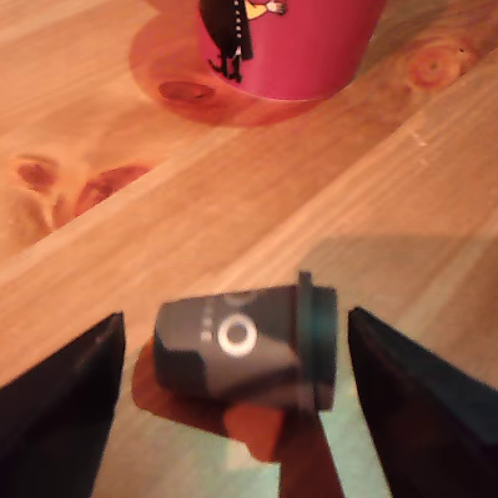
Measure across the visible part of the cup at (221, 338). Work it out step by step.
Actual size ≈ 4.2 cm
Opposite edges: (155, 336), (336, 343)
Apparent size = √((336 - 155)² + (343 - 336)²) = 181 px
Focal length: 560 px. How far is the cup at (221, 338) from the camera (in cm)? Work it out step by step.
Depth = focal length × actual size / apparent size = 560 × 4.2 / 181 = 13.0 cm
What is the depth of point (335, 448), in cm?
14.2
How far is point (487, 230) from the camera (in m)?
0.19
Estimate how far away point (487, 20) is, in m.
0.27
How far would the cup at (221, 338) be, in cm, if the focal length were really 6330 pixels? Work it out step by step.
Depth = focal length × actual size / apparent size = 6330 × 4.2 / 181 = 146.9 cm
